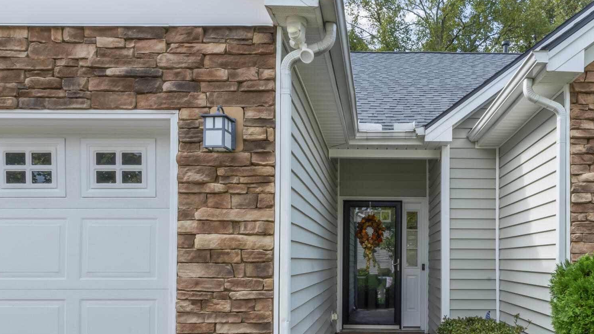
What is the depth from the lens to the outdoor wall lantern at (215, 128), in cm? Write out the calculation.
Opposite edges: (218, 106), (218, 151)
Real size across the view ≈ 24.5 cm
Size in pixels = 151 − 106 = 45 px
Focal length ≈ 620 px
Depth = focal length × real size / size in pixels = 620 × 24.5 / 45 = 337.6 cm
